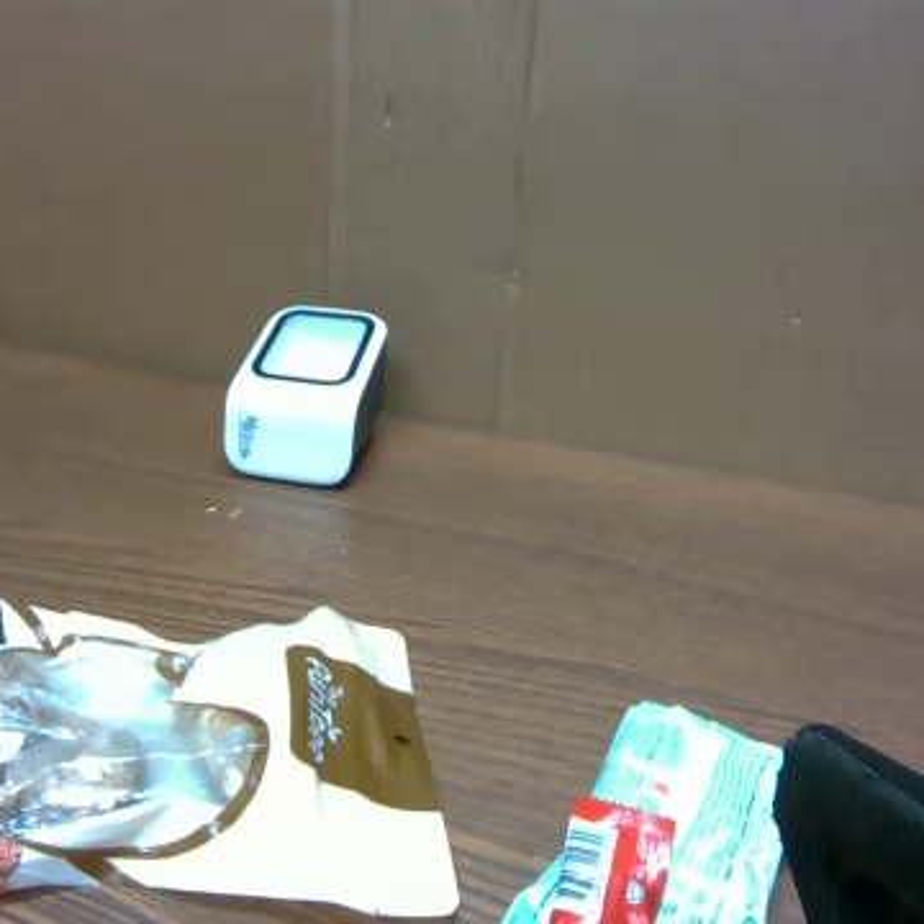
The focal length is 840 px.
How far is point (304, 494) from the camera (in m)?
0.552
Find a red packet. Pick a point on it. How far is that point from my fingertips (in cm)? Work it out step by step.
Where the fingertips would meet: at (380, 764), depth: about 9.5 cm
Red packet: at (622, 838), depth: about 27.7 cm
Forward = object depth - fingertip depth = 27.7 - 9.5 = 18.2 cm
Right of the fingertips: about 8.1 cm
Down from the fingertips: about 9.2 cm
Distance = sqrt(forward^2 + right^2 + down^2) = sqrt(18.2^2 + 8.1^2 + 9.2^2) = 21.9 cm
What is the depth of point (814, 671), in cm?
40.1
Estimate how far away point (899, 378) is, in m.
0.544
